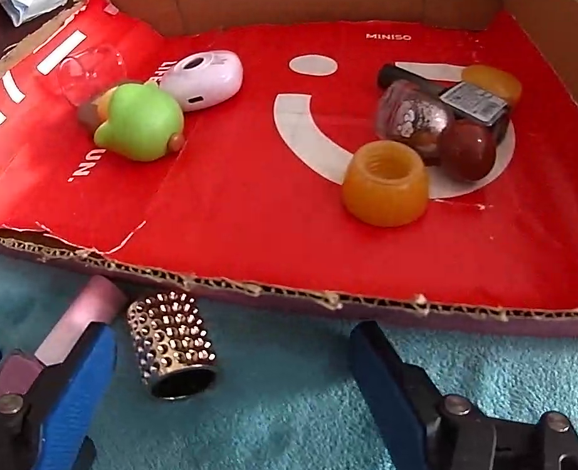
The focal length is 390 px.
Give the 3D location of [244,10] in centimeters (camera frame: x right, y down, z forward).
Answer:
(-3.2, -19.1, 28.6)

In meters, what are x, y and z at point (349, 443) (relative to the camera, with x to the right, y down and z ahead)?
(0.020, 0.063, 0.105)

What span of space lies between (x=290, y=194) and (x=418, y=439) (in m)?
0.118

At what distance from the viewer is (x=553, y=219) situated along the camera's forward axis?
0.459 ft

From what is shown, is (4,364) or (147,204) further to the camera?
(147,204)

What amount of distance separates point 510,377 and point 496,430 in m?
0.050

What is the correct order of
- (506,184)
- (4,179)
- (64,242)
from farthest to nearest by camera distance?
(4,179), (506,184), (64,242)

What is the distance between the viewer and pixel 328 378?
11.9cm

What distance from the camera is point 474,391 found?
10.9cm

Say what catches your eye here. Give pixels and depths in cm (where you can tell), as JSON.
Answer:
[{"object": "orange ring", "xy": [384, 184]}, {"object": "green toy", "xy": [138, 127], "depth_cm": 17.2}, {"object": "cardboard box", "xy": [292, 293], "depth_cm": 9.2}, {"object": "studded metal cylinder", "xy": [173, 347], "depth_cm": 10.6}]

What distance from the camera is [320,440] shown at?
0.348 feet

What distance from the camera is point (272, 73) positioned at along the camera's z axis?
0.774ft

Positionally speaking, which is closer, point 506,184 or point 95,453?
point 95,453

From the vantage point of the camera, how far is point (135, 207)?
0.561 ft

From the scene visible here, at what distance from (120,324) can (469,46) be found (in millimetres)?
292

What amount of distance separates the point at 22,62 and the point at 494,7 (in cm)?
36.5

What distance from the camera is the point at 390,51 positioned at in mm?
248

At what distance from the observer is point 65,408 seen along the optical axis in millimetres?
73
